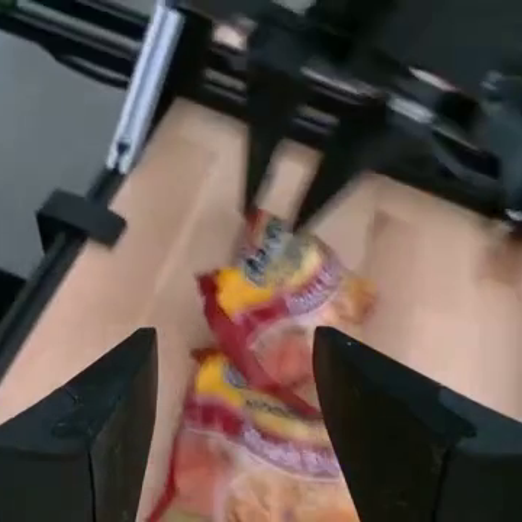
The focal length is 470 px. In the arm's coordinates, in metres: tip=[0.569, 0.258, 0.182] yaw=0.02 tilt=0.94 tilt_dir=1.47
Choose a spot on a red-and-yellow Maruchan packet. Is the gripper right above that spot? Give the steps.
Red-and-yellow Maruchan packet: pixel (289, 290)
Where the gripper would land: (169, 464)
Gap right in the image: about 0.066 m
Gap up in the image: about 0.094 m
Image right, in the arm's axes = (cos(yaw), sin(yaw)) = (cos(0.02), sin(0.02)) = (1.000, 0.020)
Image up, in the arm's axes = (-sin(yaw), cos(yaw)) = (-0.020, 1.000)
Move = gap right * image right + gap up * image up = 0.066 * (1.000, 0.020) + 0.094 * (-0.020, 1.000) = (0.064, 0.095) m
Target = tip + move = (0.569, 0.258) + (0.064, 0.095) = (0.633, 0.353) m
Length of the move = sqrt(0.064^2 + 0.095^2) = 0.115 m
Lined up (within 0.02 m)? 0.115 >= 0.02, so no
